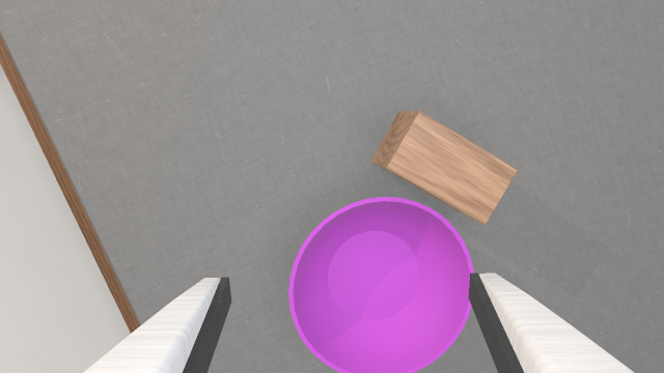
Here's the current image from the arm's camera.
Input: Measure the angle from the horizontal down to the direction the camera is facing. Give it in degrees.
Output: Around 80°.
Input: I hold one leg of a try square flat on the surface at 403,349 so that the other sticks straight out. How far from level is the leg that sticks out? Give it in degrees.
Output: Around 35°.
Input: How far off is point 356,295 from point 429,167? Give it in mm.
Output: Around 121 millimetres.
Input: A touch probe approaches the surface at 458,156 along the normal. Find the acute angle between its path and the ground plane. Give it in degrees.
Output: Around 90°.
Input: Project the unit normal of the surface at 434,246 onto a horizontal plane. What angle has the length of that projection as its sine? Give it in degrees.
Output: Around 47°.
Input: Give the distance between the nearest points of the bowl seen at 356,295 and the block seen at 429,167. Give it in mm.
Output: Around 8 millimetres.
